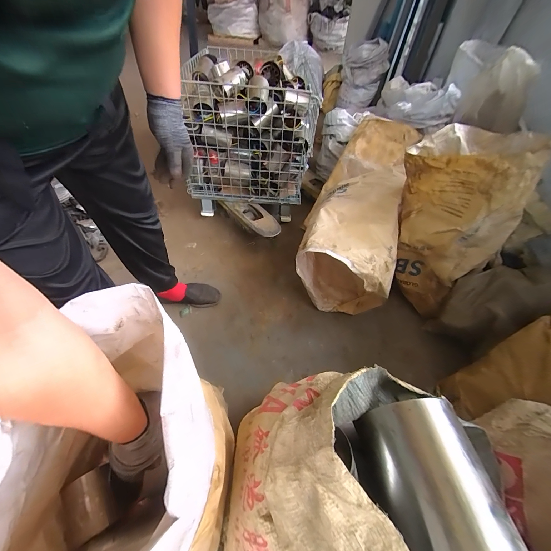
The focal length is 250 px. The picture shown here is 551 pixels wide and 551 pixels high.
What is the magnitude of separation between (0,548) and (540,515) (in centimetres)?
67.4

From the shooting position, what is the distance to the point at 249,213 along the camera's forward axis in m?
1.400

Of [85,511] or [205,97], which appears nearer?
[85,511]

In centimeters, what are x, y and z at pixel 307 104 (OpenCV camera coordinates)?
(14.1, -74.8, 109.9)

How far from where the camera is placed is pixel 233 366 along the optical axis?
895 mm

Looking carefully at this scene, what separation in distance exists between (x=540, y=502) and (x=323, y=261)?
0.976m

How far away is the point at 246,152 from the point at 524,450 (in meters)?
1.285

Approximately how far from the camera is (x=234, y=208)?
1.340 meters

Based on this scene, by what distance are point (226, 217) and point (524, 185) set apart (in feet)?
4.160

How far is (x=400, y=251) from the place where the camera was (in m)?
1.022

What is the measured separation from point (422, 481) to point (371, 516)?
0.095m

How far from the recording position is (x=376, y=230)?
918 millimetres

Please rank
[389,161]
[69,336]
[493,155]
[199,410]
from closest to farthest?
[69,336] < [199,410] < [493,155] < [389,161]

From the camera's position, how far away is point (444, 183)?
2.723 ft

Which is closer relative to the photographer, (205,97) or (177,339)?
(177,339)

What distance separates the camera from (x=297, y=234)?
142.9cm

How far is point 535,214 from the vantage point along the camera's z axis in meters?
0.929

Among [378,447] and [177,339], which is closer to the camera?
[378,447]

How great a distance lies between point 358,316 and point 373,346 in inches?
5.49

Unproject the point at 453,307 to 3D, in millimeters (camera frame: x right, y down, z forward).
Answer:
(680, 124, 961)

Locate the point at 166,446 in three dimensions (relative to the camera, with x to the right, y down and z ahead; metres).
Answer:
(-0.121, 0.189, 0.278)

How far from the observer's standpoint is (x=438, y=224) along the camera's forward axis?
88.5 cm

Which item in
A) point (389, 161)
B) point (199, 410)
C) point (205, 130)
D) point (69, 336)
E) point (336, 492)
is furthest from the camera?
point (389, 161)
